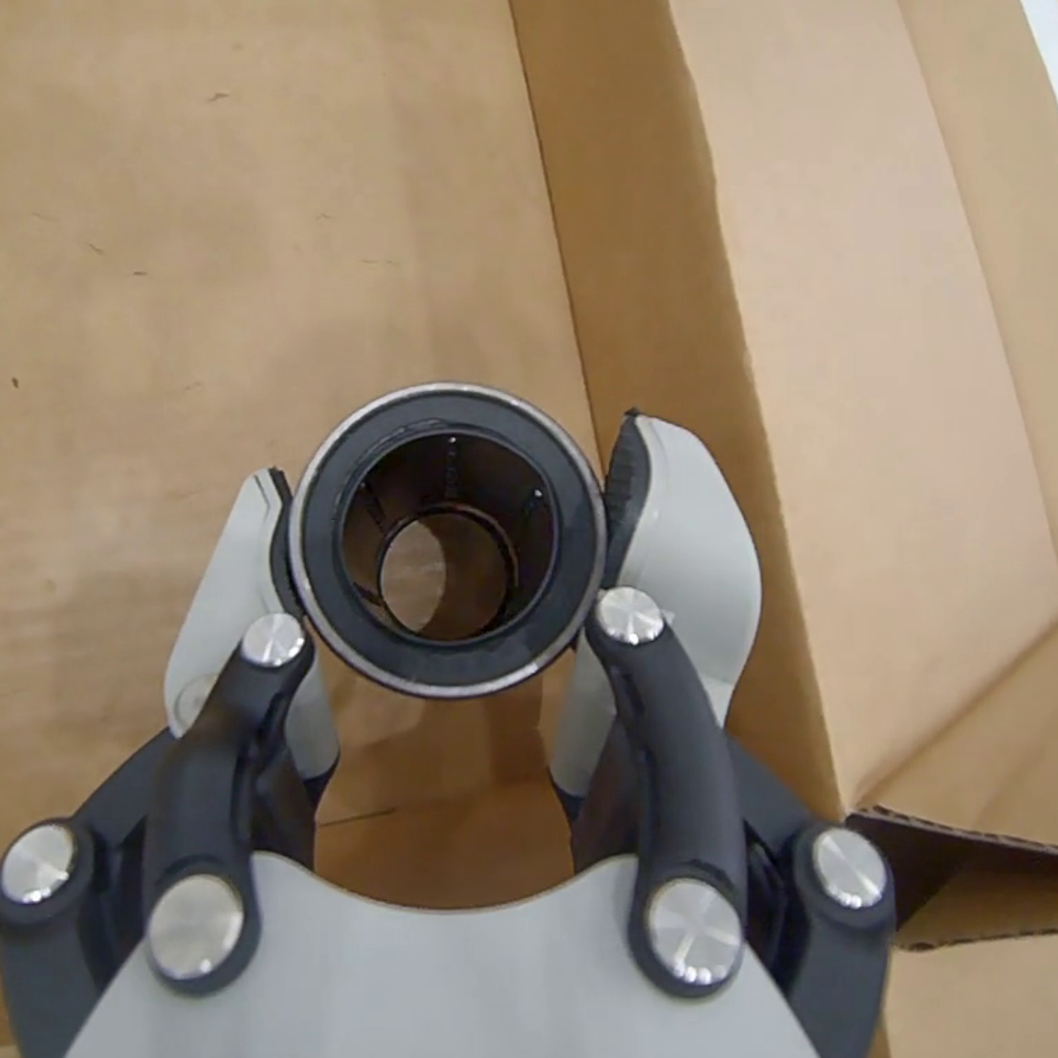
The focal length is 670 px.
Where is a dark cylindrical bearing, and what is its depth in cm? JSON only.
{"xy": [476, 560], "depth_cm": 18.3}
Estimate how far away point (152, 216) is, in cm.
18.1
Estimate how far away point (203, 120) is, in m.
0.19
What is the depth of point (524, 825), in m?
0.16
